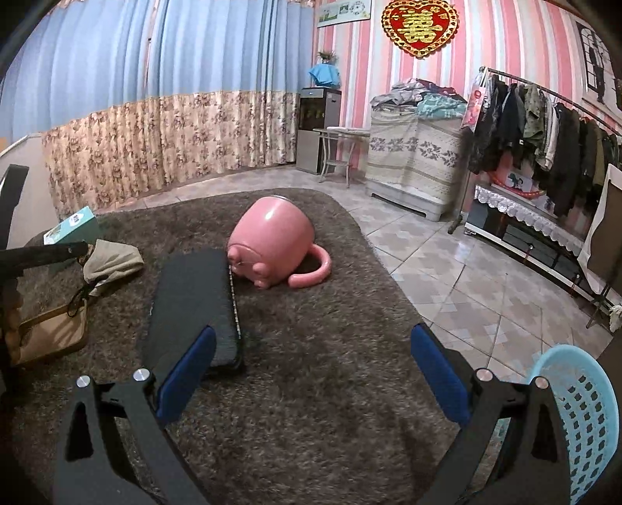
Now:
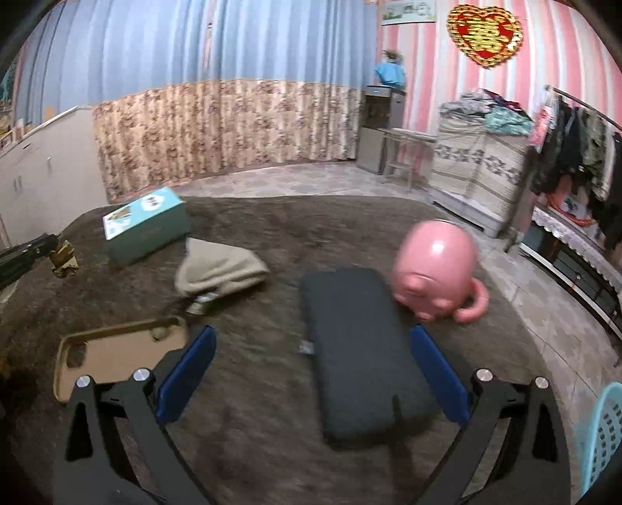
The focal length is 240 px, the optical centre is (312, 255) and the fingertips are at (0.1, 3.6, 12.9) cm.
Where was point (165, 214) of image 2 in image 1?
[82, 227]
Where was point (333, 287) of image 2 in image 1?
[181, 266]
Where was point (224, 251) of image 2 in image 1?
[118, 249]
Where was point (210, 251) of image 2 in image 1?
[106, 250]
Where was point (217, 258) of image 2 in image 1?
[111, 254]
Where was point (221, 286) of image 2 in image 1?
[110, 275]
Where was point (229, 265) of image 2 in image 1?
[117, 259]
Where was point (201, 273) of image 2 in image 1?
[98, 266]
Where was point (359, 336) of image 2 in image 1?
[184, 299]
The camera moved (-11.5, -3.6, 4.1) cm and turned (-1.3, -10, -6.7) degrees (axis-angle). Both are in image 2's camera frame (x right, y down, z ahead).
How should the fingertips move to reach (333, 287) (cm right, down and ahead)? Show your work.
In image 1: (181, 266)
Lens distortion: too large to triangulate
Depth by eye ~ 20.6 cm
Right of the camera = (x - centre x) * depth / focal length = (333 - 312) * 20.6 / 240 = 1.8 cm
Down from the camera = (y - centre y) * depth / focal length = (287 - 255) * 20.6 / 240 = 2.7 cm
Offset = (right, down, depth) - fingertips = (1.8, 2.7, 20.6) - (0.1, 3.6, 12.9) = (1.7, -0.9, 7.7) cm
Between the fingers? no
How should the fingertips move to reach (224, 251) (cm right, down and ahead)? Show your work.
In image 1: (118, 249)
Lens distortion: too large to triangulate
Depth by eye ~ 22.6 cm
Right of the camera ~ -8.6 cm
Down from the camera ~ -0.3 cm
Offset = (right, down, depth) - fingertips = (-8.6, -0.3, 22.6) - (0.1, 3.6, 12.9) = (-8.7, -3.9, 9.7) cm
Between the fingers? no
